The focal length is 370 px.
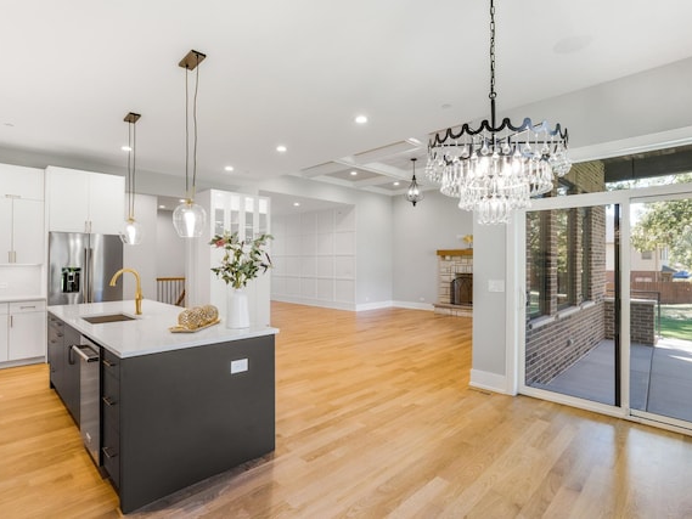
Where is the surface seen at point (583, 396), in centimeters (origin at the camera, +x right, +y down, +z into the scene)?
(228, 132, 362)

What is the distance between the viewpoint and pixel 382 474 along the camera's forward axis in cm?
242

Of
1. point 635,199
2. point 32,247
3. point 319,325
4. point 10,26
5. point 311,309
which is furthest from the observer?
point 311,309

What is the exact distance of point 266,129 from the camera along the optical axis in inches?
178

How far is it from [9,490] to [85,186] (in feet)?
13.7

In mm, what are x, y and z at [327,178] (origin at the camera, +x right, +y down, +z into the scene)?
(-439, -1932, 8757)

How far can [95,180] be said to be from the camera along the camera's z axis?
5.25 m

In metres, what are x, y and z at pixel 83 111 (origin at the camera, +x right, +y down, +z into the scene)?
(-2.74, -1.54, 3.78)

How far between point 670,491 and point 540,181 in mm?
2071

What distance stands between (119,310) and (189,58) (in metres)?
2.41

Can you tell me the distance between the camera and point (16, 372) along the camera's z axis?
14.9 ft

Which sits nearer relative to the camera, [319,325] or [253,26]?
[253,26]

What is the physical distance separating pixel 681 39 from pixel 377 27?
2186 mm

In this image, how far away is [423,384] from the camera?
13.6 feet

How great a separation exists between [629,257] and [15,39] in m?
5.15

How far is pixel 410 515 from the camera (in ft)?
6.67

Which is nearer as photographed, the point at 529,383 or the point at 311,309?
the point at 529,383

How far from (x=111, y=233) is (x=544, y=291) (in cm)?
580

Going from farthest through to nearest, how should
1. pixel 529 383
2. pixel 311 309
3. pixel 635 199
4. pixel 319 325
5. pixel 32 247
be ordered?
pixel 311 309, pixel 319 325, pixel 32 247, pixel 529 383, pixel 635 199

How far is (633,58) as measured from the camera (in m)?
2.93

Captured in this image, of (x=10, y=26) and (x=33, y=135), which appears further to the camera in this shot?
(x=33, y=135)

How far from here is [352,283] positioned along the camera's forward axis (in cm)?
980

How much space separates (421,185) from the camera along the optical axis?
941 centimetres
